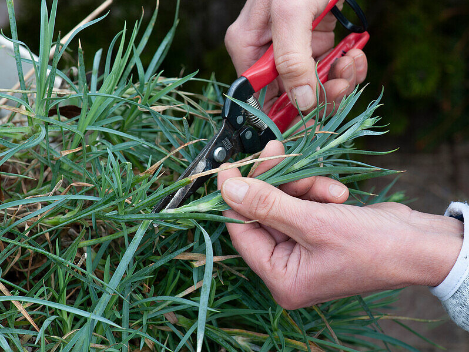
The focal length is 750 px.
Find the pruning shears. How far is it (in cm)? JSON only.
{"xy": [281, 112], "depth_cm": 53.9}
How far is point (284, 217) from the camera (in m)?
0.43
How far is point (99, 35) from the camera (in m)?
0.78
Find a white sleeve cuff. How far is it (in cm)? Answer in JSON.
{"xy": [465, 250], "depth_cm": 45.9}
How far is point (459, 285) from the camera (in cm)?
46.1
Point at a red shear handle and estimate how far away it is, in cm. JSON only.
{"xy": [267, 60], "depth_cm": 52.9}
